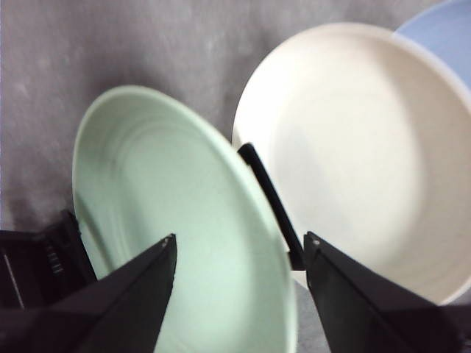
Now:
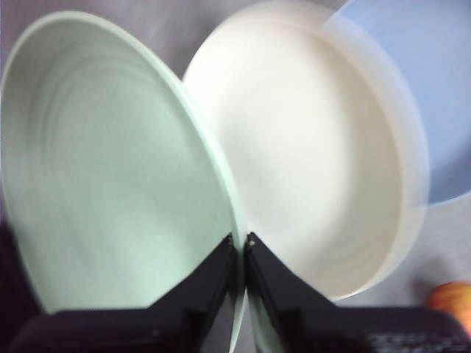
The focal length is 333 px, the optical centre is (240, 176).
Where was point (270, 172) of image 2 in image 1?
[332, 172]
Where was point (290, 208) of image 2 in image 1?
[350, 211]
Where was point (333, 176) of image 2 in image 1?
[406, 180]
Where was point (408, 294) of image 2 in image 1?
hidden
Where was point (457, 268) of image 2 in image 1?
out of view
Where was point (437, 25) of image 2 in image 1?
out of view
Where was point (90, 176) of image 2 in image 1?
[160, 160]
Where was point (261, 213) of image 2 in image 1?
[317, 215]
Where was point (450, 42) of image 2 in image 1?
out of view
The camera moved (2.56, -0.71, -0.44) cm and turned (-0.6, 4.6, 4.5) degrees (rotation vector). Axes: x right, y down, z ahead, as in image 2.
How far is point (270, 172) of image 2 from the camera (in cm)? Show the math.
In image 1: (332, 172)
Lens distortion: small
Corrected for the turn = (332, 172) rotated by (0.6, -4.6, -4.5) degrees = (303, 163)
Disparity in x = 303 − 270 = 33 px
Pixels from centre = 303 − 240 = 63 px
Depth = (focal length × move right − pixels from centre × move ahead) ÷ disparity = (333 × 2.56 − 63 × (-0.44)) ÷ 33 = (852.48 − (-27.72)) ÷ 33 = 880.2 ÷ 33 = 26.7 cm
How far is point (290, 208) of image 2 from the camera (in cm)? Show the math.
In image 1: (350, 211)
Lens distortion: small
Corrected for the turn = (350, 211) rotated by (0.6, -4.6, -4.5) degrees = (323, 199)
Disparity in x = 323 − 290 = 33 px
Pixels from centre = 323 − 240 = 83 px
Depth = (focal length × move right − pixels from centre × move ahead) ÷ disparity = (333 × 2.56 − 83 × (-0.44)) ÷ 33 = (852.48 − (-36.52)) ÷ 33 = 889 ÷ 33 = 26.9 cm
